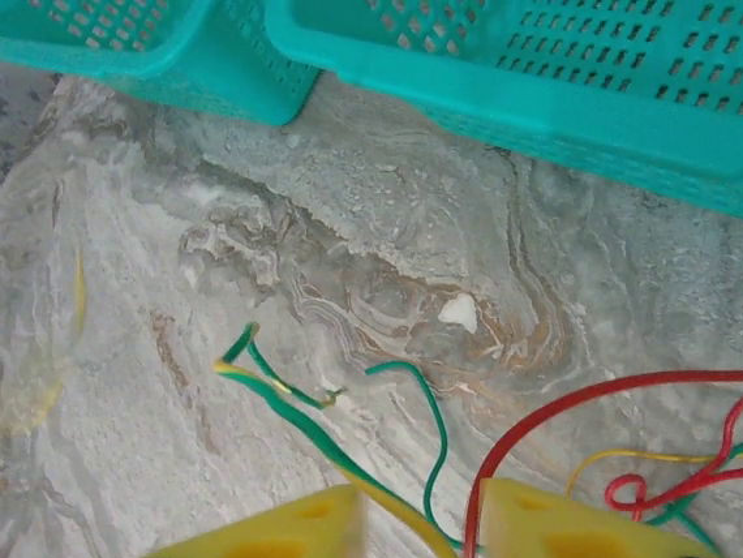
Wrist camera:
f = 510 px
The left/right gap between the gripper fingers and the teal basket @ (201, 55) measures 0.109 m to the left.
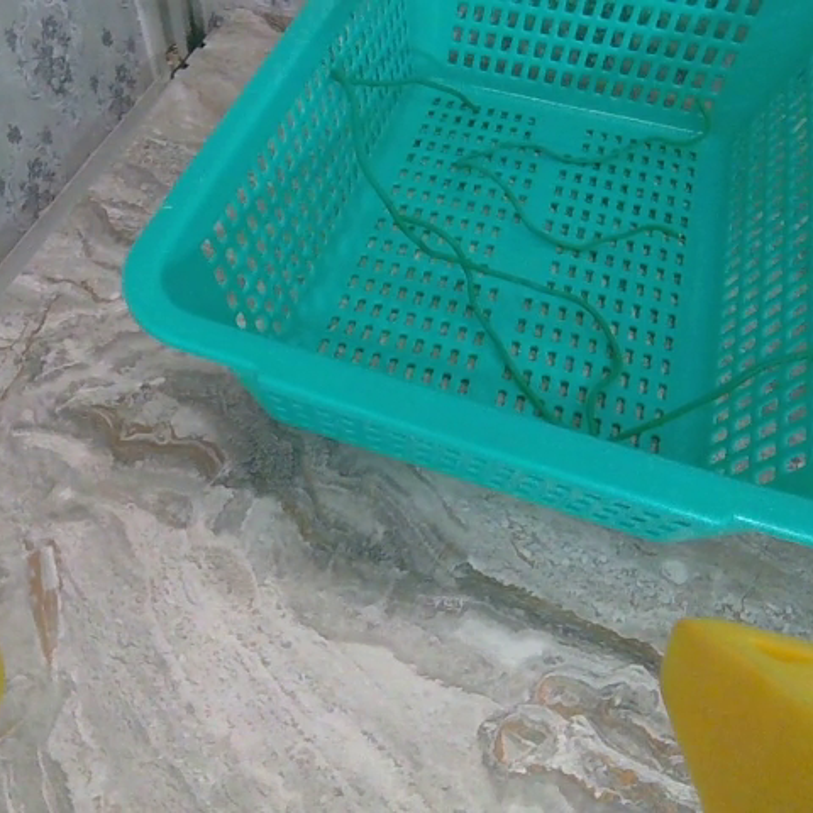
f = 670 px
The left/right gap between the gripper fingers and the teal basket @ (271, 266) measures 0.026 m to the left.
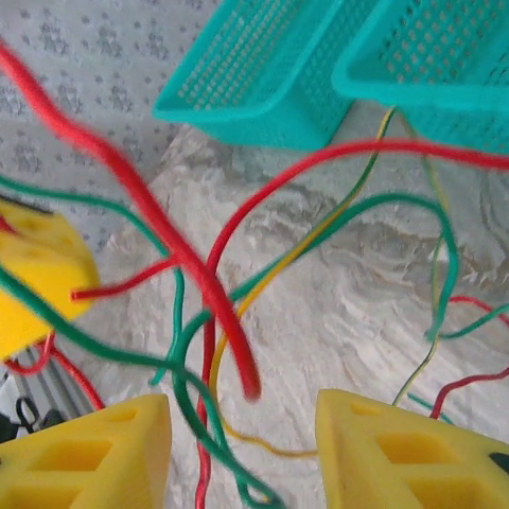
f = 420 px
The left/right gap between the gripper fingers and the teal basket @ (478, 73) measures 0.207 m to the right.
